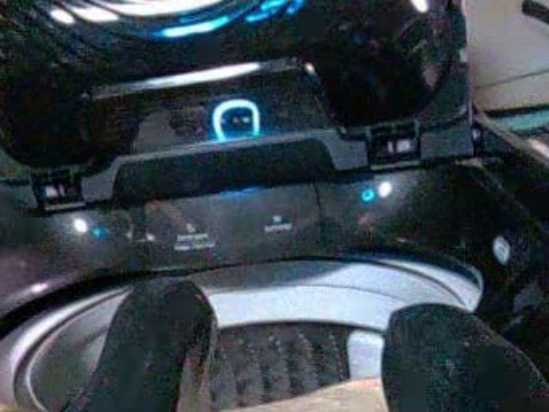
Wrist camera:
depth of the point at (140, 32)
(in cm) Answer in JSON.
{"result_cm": 56.9}
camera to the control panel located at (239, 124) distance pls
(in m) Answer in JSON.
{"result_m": 0.596}
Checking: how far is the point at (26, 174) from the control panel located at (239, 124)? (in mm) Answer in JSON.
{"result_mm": 213}
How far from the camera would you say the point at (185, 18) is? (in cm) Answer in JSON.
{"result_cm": 56.2}
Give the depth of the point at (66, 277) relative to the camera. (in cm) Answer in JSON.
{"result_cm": 63.1}
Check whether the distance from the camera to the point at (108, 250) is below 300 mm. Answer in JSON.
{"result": false}
